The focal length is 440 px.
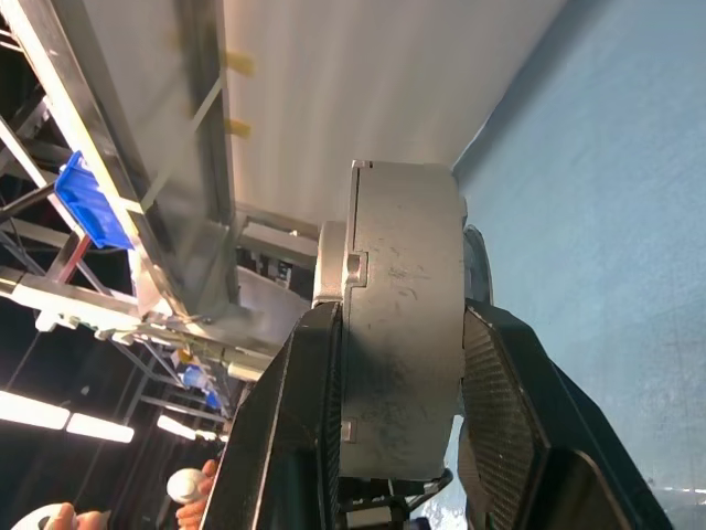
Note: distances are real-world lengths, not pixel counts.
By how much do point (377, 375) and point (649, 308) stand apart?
0.25 meters

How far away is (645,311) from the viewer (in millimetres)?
266

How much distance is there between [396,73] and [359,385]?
2.338 feet

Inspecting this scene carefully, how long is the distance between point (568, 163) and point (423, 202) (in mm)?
383

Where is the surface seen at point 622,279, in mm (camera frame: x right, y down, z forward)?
(188, 10, 296)

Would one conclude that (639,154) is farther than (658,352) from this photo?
Yes

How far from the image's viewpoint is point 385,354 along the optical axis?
9.0 centimetres

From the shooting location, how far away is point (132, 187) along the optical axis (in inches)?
21.30

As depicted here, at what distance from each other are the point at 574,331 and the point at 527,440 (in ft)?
1.00

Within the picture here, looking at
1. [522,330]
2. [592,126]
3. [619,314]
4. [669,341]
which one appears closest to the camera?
[522,330]

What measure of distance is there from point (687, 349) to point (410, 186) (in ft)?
0.71

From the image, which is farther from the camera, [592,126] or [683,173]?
[592,126]

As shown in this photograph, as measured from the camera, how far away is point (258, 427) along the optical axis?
0.211 feet

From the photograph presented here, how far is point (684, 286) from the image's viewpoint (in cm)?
24.4

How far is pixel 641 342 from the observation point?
26.1 cm

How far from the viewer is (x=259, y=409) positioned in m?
0.07

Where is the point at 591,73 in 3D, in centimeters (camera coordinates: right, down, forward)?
(24.3, -19.0, 43.0)

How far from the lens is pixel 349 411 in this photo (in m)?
0.09

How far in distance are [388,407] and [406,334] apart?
1.7cm

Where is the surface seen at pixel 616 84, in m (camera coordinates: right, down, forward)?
(0.237, -0.159, 0.381)

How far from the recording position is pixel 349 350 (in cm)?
9.0

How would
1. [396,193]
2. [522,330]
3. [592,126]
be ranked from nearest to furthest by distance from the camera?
[522,330], [396,193], [592,126]
